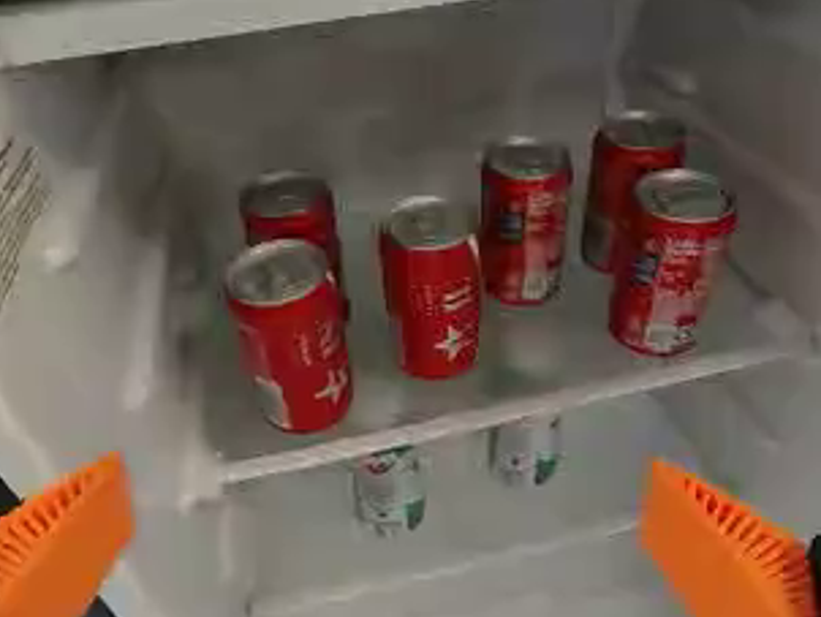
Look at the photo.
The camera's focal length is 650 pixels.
How long do you think the red metal drink can @ (x=281, y=292) is in millimeters? Number only.
=> 109
How wide does the red metal drink can @ (x=281, y=292) measure in millimeters? Number only.
=> 54
Find the distance between the red metal drink can @ (x=281, y=292) and the camera. (in millimeters) Number only.
=> 327
